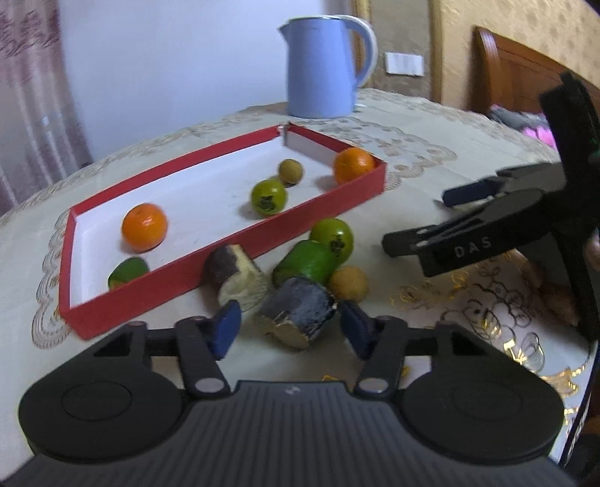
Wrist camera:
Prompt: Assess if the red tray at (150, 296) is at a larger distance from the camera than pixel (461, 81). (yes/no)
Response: no

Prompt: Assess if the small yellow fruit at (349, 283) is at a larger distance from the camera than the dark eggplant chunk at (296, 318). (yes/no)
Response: yes

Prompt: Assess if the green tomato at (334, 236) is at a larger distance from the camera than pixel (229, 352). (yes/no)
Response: yes

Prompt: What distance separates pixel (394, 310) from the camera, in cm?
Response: 16.1 cm or so.

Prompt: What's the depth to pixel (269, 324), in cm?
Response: Around 13.8 cm.

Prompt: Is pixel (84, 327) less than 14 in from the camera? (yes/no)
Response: yes

